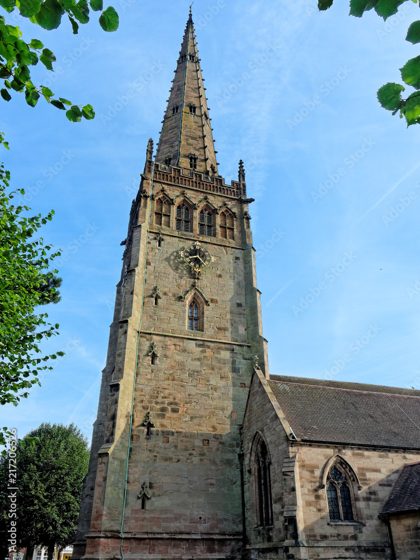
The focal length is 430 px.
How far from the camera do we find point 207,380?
67.5ft

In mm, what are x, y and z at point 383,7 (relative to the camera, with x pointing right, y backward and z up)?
(1473, -3654, 2316)

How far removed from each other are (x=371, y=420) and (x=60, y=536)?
24.2 metres

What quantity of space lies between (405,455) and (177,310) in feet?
39.3

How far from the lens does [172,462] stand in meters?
18.2

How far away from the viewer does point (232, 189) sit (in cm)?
2755

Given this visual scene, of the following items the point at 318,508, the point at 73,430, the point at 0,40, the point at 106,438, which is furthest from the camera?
the point at 73,430

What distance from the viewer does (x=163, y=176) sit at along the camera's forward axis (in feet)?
85.1

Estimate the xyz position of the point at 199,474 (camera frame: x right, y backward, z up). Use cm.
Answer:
(-44, -1838, -832)

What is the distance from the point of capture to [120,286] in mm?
25625

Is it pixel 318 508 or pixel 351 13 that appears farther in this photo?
pixel 318 508

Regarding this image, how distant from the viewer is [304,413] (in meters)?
18.2

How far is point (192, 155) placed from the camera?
2897cm

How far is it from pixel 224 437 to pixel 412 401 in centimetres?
1032

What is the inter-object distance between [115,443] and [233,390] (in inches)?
241

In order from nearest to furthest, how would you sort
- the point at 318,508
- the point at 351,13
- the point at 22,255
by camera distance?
the point at 351,13 → the point at 22,255 → the point at 318,508

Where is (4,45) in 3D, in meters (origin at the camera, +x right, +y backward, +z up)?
(-2.14, -4.48, 2.44)

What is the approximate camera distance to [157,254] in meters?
23.3

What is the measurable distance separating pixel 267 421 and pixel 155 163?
16.5m

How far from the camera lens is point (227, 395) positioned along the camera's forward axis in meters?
20.5

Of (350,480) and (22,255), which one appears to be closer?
(22,255)

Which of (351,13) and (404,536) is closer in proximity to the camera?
(351,13)

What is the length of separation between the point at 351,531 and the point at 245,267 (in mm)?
13995
